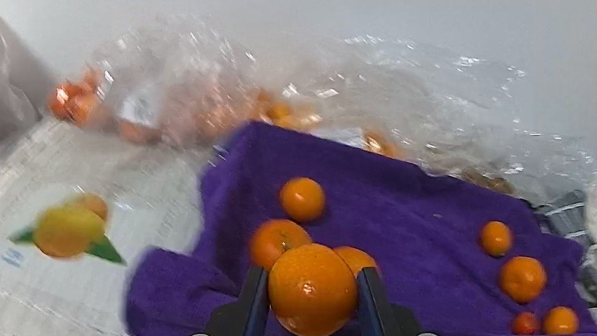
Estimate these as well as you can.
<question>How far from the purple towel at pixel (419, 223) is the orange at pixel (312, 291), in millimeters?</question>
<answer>239</answer>
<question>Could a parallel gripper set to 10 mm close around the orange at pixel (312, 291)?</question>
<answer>Nope</answer>
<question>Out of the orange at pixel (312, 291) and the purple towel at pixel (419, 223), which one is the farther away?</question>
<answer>purple towel</answer>
